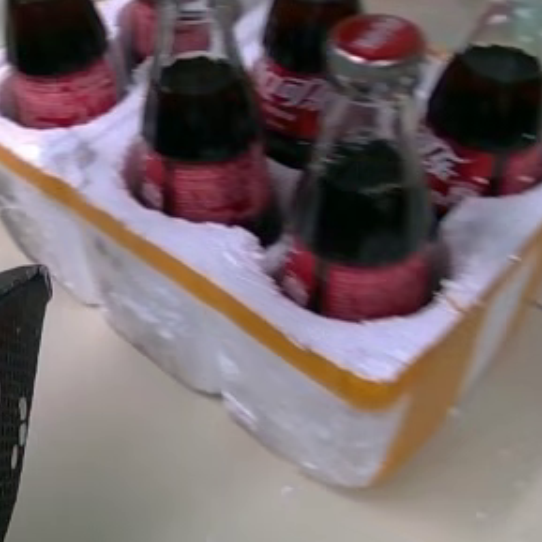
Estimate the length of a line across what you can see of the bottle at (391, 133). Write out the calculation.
True size ≈ 9.2 cm
Endpoints: (352, 320), (415, 26)
Size in pixels = √((415 - 352)² + (320 - 26)²) = 301 px
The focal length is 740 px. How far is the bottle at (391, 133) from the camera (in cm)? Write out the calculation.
Depth = focal length · true size / size in pixels = 740 · 9.2 / 301 = 22.6 cm
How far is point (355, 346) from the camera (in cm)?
23.0
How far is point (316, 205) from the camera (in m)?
0.23
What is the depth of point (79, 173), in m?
0.29
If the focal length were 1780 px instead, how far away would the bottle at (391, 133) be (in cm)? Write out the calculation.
Depth = focal length · true size / size in pixels = 1780 · 9.2 / 301 = 54.4 cm
